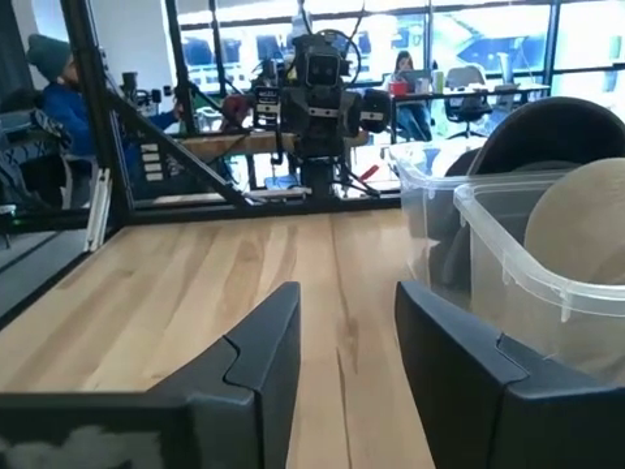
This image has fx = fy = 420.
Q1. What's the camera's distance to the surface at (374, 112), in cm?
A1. Roughly 58.5 cm.

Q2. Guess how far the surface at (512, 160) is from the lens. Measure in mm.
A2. 361 mm, roughly.

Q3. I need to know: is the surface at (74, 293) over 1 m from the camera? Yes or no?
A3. No.

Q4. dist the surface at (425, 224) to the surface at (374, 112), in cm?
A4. Somewhere around 24.3 cm.

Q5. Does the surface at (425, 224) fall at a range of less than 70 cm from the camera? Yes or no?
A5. Yes.

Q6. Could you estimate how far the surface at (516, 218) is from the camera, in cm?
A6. Depth: 34.3 cm.

